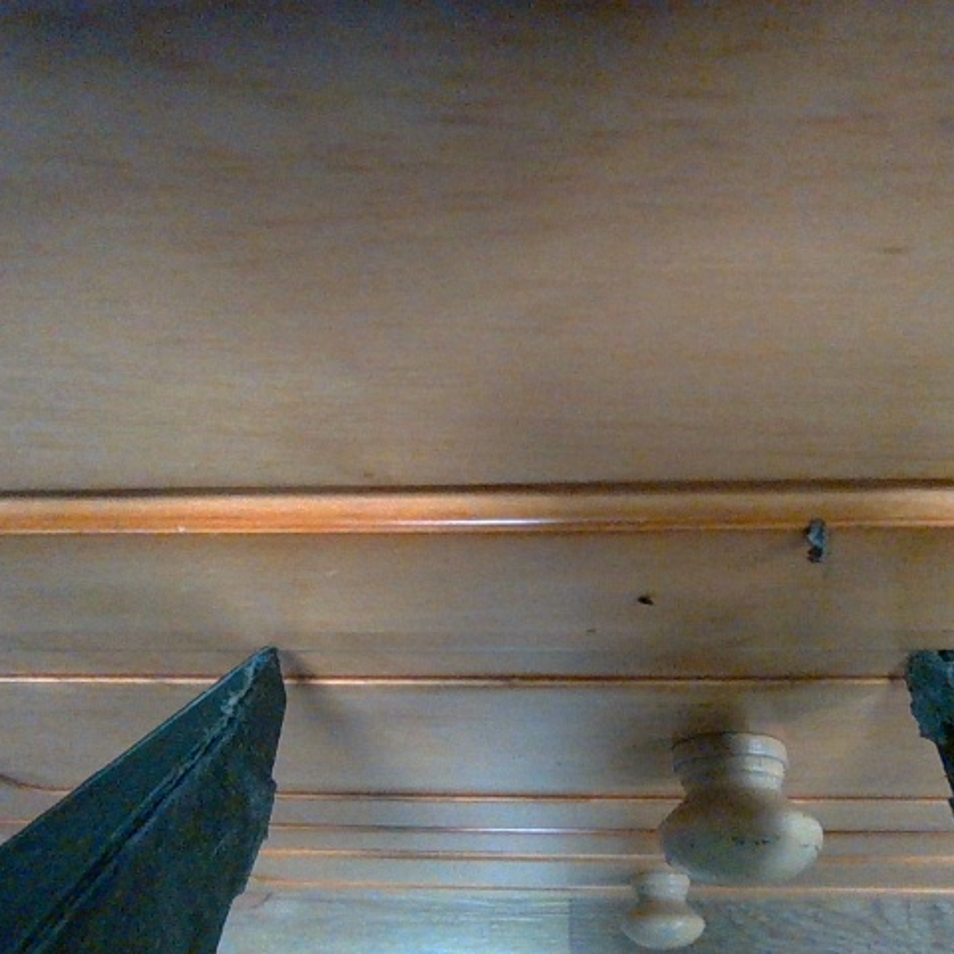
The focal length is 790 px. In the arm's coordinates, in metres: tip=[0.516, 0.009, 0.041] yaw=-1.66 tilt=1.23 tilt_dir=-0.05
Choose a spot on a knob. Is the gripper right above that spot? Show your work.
Knob: pixel (742, 825)
Spot straight below the gripper: (590, 663)
Error right in the image ≈ 0.020 m
Error up in the image ≈ -0.011 m
Image right, in the arm's axes = (cos(yaw), sin(yaw)) = (cos(-1.66), sin(-1.66)) = (-0.089, -0.996)
Image up, in the arm's axes = (-sin(yaw), cos(yaw)) = (0.996, -0.089)
Move = error right × image right + error up × image up = 0.020 × (-0.089, -0.996) + (-0.011) × (0.996, -0.089) = (-0.013, -0.019) m
Target = tip + move = (0.516, 0.009) + (-0.013, -0.019) = (0.503, -0.010) m
Distance to move = √((-0.013)² + (-0.019)²) = 0.023 m
Lined up (within 0.02 m)? 0.023 ≥ 0.02, so no
